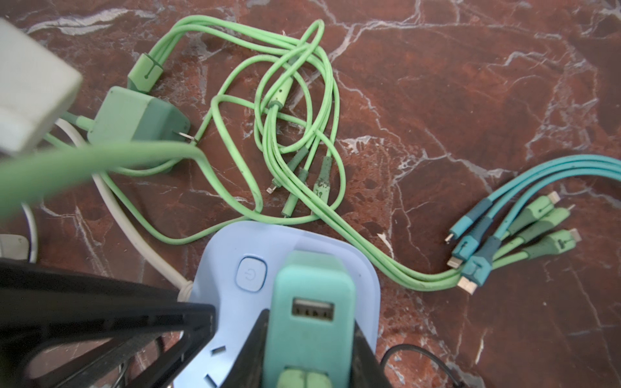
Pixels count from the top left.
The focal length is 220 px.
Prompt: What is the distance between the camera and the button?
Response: 0.114 m

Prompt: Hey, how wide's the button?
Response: 0.015 m

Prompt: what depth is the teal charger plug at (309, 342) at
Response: 0.064 m

